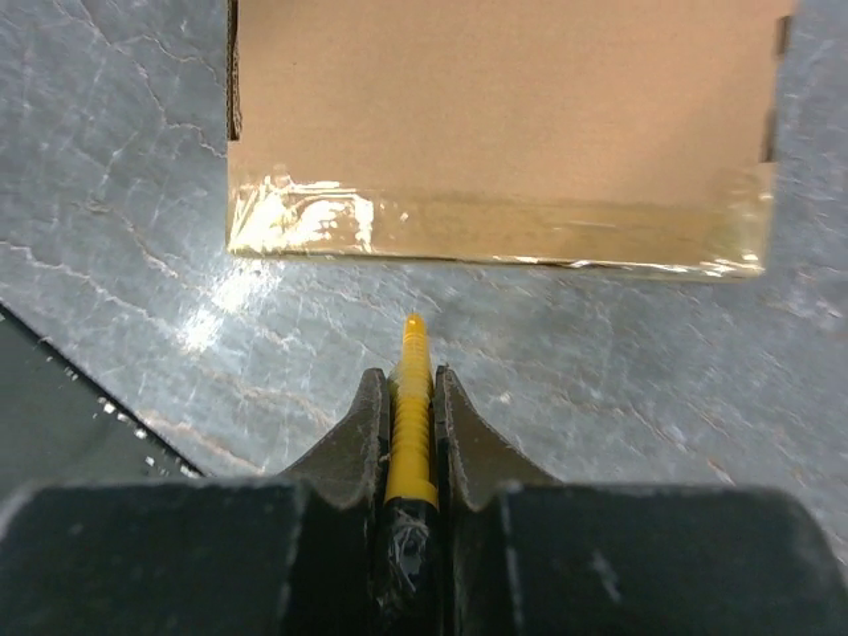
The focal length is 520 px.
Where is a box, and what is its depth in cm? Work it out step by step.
Location: (566, 133)
Edge pixels: (231, 135), (772, 139)
Span in the image = √((772 − 231)² + (139 − 135)²) = 541 px
Real span ≈ 19.5 cm
Distance from the camera = focal length × real span / span in the image = 520 × 19.5 / 541 = 18.7 cm
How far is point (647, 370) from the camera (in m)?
0.23
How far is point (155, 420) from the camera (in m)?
0.24
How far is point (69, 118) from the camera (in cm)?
22.2
